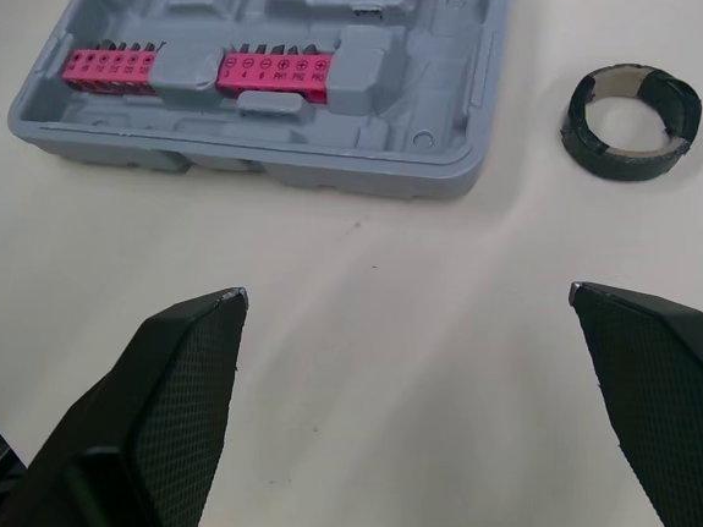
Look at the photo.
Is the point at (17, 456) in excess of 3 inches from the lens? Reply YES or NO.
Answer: YES
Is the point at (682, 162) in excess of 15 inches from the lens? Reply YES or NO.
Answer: NO
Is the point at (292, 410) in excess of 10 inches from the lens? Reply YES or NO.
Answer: NO
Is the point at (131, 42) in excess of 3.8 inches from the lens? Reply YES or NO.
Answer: YES
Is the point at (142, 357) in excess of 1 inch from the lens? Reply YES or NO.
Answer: YES
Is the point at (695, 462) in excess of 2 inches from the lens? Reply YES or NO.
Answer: YES
